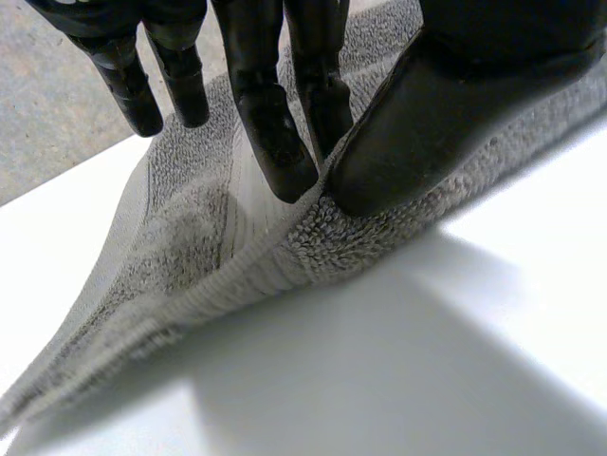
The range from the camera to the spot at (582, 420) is 14.6 centimeters.
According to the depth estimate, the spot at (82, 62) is 53.3 centimeters from the camera.
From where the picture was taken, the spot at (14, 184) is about 55.0 centimeters away.
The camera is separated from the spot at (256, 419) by 17.5 centimeters.
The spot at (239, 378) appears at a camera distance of 19.1 centimeters.
